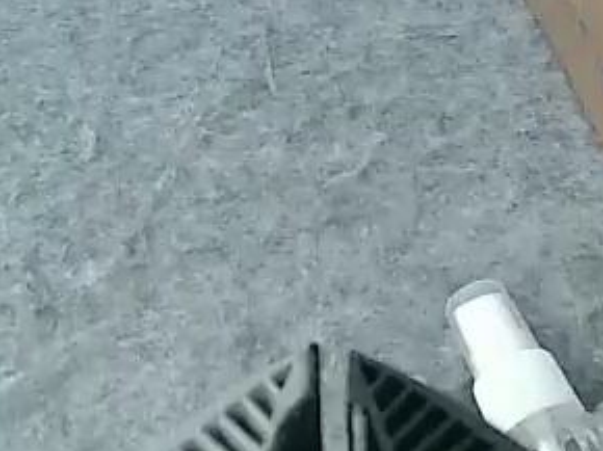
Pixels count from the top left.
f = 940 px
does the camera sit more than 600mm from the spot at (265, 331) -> Nope
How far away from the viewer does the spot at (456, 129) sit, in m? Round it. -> 0.25m
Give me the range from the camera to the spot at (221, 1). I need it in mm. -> 288mm
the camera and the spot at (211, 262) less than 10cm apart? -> Nope
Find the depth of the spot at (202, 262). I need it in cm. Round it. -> 24cm
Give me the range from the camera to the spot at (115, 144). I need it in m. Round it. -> 0.26m
